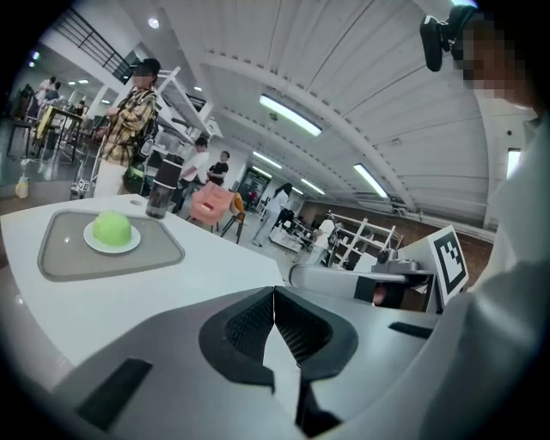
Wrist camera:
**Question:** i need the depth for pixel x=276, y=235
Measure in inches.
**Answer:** 152.1 inches

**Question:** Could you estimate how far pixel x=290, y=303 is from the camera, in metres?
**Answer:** 0.081 metres

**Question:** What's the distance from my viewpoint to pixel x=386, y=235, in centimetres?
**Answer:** 293.4 centimetres

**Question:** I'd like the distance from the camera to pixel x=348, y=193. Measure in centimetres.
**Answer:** 428.2 centimetres

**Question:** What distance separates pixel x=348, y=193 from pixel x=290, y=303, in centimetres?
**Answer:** 509.6 centimetres

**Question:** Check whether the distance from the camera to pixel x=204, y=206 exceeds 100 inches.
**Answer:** No

